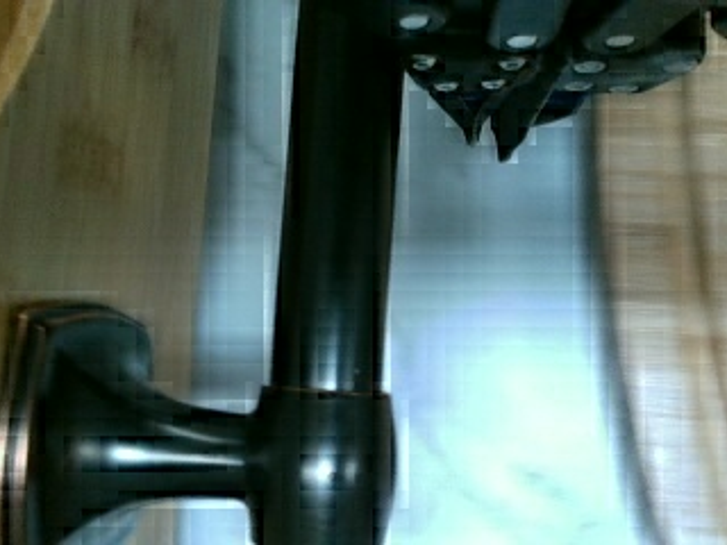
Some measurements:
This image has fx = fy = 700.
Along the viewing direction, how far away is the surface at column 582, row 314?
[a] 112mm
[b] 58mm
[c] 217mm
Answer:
[c]
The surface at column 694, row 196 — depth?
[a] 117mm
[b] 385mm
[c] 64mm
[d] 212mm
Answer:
[d]
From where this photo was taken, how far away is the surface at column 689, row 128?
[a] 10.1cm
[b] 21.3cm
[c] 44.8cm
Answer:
[b]
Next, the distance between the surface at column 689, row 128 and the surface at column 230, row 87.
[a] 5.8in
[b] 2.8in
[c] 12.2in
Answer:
[a]
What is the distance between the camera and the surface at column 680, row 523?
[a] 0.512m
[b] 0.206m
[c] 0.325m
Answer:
[b]
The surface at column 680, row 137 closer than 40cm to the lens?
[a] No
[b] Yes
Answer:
[b]
